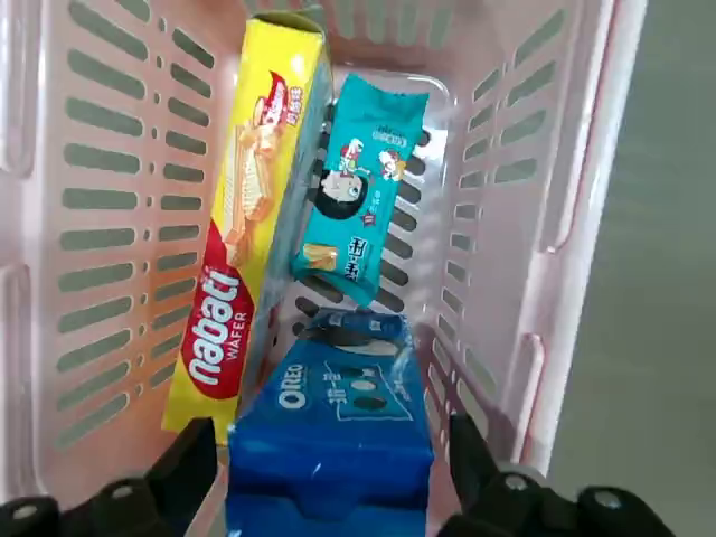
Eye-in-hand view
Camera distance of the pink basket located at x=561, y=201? 5.3 inches
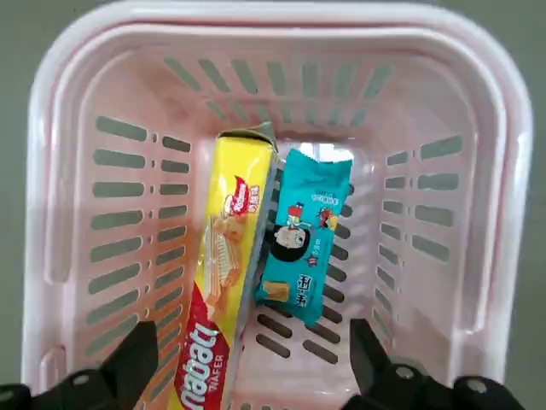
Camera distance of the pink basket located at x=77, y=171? 6.0 inches
